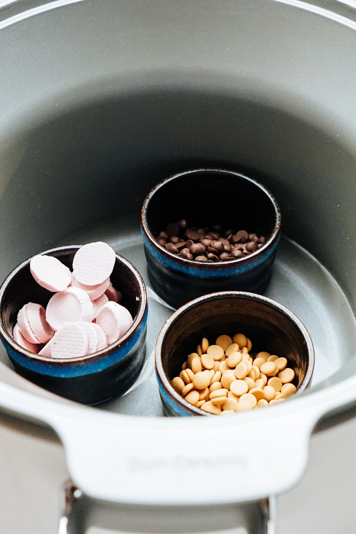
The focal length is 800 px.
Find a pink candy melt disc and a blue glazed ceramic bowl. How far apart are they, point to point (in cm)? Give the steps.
Pink candy melt disc: at (69, 307), depth ≈ 45.8 cm
Blue glazed ceramic bowl: at (229, 322), depth ≈ 46.8 cm
Offset across the image ≈ 9.3 cm
Depth offset = 46.8 - 45.8 = 1.0 cm
Total distance = √(offset across the image² + depth offset²) = √(9.3² + 1.0²) = 9.4 cm
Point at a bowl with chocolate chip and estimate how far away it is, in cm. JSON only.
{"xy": [209, 235], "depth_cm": 52.4}
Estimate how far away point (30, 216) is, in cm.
49.8
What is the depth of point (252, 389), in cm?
44.0
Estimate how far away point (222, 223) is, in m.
0.541
